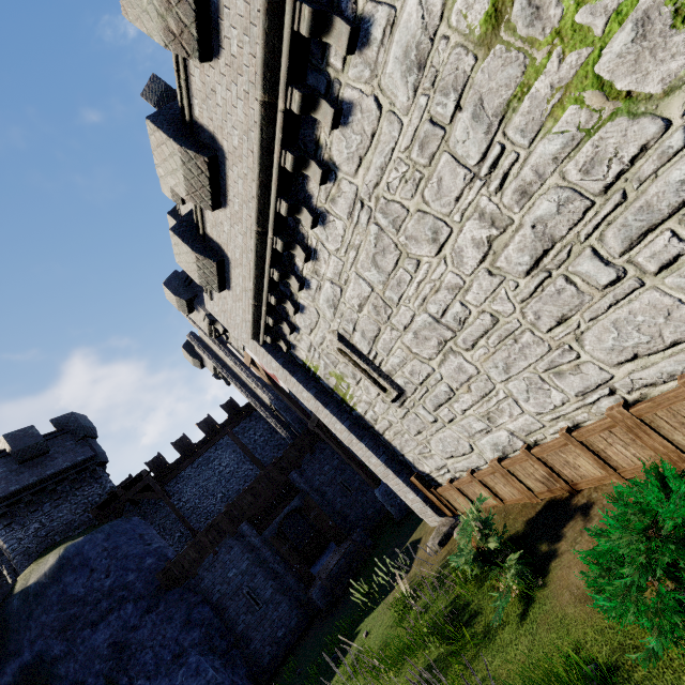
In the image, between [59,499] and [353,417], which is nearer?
[353,417]

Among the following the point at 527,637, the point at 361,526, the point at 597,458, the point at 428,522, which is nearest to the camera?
the point at 527,637

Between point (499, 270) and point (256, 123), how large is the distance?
193 inches

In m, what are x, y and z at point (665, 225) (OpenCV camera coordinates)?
(3.51, -1.27, 3.72)

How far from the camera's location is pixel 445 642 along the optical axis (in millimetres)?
6059

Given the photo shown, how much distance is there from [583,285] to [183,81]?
25.9 ft

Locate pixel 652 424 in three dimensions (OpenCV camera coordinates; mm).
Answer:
(4343, 1148, 4801)

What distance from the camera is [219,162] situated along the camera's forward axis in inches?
292

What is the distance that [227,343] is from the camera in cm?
2030

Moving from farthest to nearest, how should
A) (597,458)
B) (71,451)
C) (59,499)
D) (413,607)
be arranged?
(71,451) → (59,499) → (413,607) → (597,458)

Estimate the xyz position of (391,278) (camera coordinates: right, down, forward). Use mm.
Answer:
(956, -1251, 6727)

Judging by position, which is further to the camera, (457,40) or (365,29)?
(365,29)

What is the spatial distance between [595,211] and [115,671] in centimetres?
1804

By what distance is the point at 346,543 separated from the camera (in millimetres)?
15023

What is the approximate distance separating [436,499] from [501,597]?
4312 mm

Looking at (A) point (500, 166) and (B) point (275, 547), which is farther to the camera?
(B) point (275, 547)

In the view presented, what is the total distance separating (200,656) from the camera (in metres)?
12.1

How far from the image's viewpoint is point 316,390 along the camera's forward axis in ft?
36.5

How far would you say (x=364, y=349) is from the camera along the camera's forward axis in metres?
8.60

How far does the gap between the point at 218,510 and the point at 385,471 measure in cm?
1585

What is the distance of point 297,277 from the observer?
8.63 metres

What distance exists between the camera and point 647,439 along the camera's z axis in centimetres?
490

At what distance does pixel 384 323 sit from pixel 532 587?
17.3 feet
